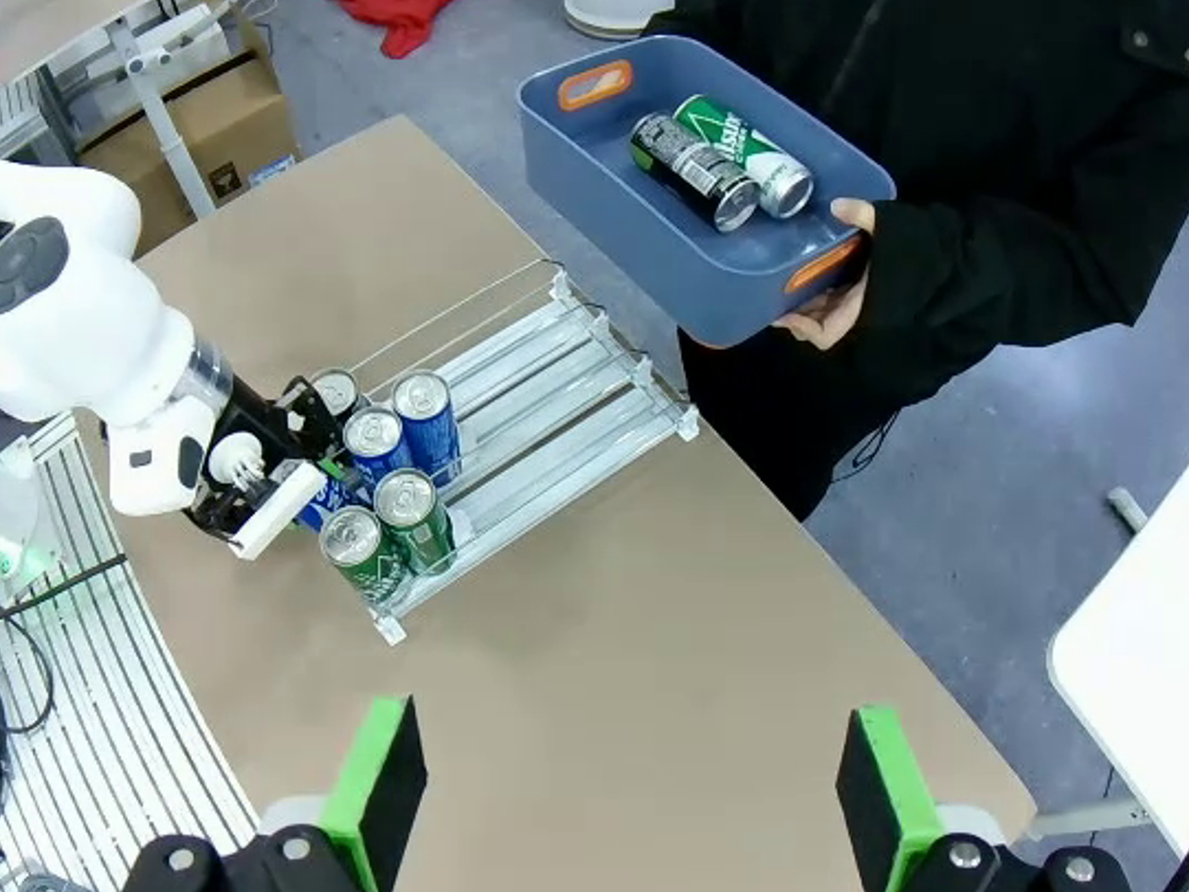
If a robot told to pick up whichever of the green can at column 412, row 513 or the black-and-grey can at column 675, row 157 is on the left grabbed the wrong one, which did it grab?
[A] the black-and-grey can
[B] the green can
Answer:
[A]
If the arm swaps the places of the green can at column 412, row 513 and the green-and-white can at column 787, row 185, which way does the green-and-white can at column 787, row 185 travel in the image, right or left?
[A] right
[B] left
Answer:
[B]
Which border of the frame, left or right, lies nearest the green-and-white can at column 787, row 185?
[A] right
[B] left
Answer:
[A]
